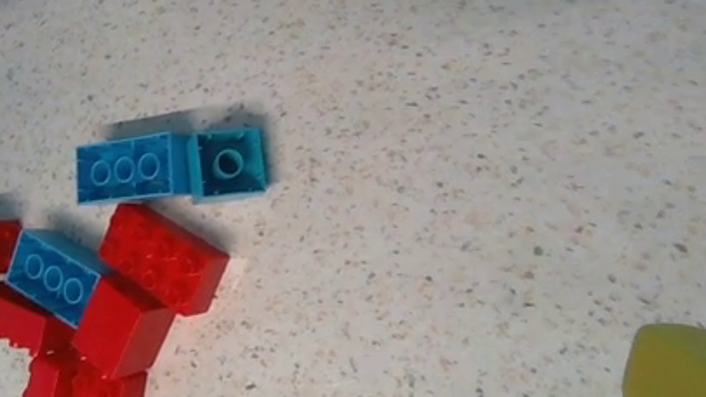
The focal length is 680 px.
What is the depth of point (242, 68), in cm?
35.2
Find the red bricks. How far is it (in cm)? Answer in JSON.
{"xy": [110, 317], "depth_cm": 33.1}
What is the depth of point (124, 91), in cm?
38.7
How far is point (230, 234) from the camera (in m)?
0.341
